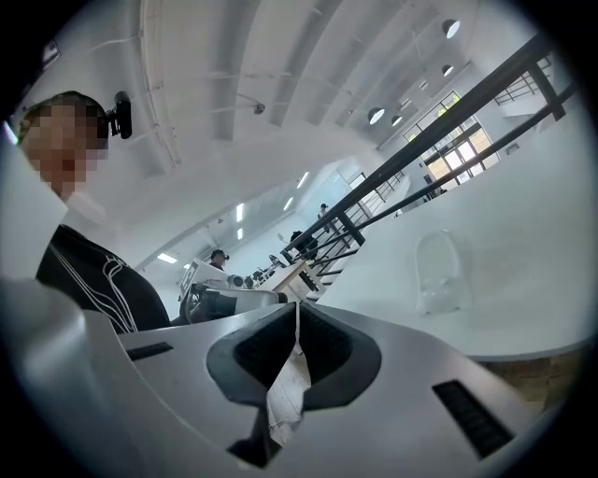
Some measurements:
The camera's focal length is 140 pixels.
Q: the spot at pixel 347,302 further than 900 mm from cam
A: Nope.
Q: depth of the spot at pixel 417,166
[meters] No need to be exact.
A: 5.04 m.
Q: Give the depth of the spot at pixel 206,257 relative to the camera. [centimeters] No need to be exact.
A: 577 cm.
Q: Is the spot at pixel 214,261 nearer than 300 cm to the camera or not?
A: Yep.
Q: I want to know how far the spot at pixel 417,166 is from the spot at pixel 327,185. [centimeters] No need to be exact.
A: 442 cm.
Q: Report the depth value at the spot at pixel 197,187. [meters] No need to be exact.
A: 2.39 m.
